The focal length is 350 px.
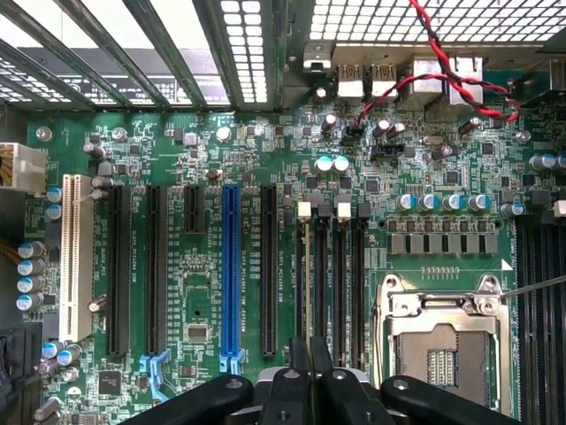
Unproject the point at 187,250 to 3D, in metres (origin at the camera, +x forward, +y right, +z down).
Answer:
(0.193, -0.053, 0.019)

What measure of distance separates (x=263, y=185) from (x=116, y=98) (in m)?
0.090

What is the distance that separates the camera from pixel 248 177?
196mm

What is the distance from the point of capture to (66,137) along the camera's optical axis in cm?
19.3

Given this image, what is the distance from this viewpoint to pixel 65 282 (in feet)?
0.581

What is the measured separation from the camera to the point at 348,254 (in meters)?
0.193

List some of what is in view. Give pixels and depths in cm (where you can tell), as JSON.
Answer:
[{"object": "ram", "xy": [307, 282]}, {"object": "CPU socket", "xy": [442, 351], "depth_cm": 19.1}, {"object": "green motherboard", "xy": [203, 292], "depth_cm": 19.2}]

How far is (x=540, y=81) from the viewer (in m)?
0.180

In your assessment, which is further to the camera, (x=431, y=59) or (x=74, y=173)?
(x=74, y=173)

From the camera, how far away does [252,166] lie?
0.643 feet

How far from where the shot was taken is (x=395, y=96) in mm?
185

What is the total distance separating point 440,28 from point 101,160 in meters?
0.183

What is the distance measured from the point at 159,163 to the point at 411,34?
0.143 meters

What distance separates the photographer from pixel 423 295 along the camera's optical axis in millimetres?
192

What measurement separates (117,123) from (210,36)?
0.101 metres

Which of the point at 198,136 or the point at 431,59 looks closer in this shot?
the point at 431,59

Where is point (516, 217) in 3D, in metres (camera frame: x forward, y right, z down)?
(0.195, 0.133, 0.000)
